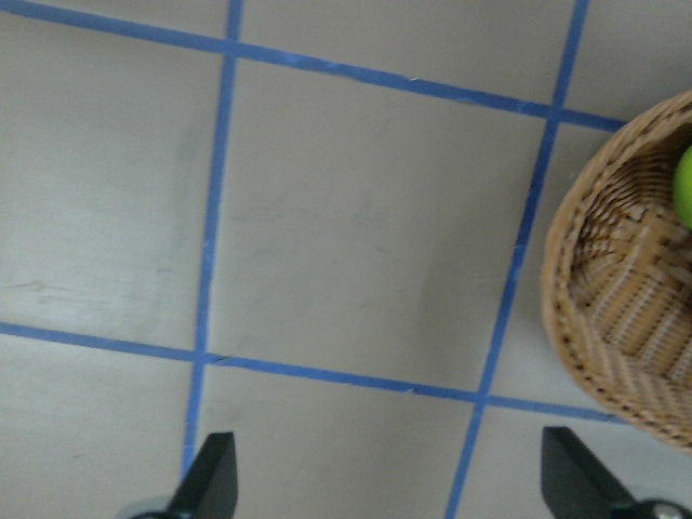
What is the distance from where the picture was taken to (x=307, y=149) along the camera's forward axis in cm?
39.1

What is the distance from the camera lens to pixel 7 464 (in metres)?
0.48

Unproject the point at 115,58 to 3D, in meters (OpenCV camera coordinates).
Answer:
(-0.173, -0.149, 0.373)

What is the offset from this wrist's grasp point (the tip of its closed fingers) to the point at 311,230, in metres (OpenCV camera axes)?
(-0.041, -0.081, 0.249)

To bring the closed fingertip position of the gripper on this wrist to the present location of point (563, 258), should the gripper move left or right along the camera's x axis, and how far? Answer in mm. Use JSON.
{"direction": "right", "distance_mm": 141}

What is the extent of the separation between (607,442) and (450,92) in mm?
350

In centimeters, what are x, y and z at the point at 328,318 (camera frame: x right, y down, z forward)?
(-1.7, 5.1, 43.2)

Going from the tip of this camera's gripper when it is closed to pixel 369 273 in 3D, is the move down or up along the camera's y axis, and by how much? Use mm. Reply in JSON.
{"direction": "up", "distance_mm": 46}

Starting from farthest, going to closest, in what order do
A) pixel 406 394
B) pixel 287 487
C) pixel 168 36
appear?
pixel 287 487, pixel 406 394, pixel 168 36

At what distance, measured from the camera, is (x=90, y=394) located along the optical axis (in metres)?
0.46

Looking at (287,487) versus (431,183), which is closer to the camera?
(431,183)

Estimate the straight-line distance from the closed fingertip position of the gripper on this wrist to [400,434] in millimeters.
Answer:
323

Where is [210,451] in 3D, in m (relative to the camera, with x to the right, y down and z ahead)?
(-0.036, 0.051, 0.132)

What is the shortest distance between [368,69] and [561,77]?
0.473 feet

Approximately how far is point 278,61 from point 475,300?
0.810ft

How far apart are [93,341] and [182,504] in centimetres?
37.9

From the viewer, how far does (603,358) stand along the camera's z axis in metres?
0.40

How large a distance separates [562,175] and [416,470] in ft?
0.97

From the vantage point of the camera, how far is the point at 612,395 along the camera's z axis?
0.37 m

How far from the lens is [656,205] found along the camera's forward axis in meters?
0.40

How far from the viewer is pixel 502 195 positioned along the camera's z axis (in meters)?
0.40

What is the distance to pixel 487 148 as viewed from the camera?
0.39m

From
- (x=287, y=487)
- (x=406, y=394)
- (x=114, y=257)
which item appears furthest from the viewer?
(x=287, y=487)

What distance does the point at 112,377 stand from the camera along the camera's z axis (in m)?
0.45

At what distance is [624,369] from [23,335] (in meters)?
0.51

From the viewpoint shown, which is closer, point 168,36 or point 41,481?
point 168,36

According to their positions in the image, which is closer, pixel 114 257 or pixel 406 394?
pixel 114 257
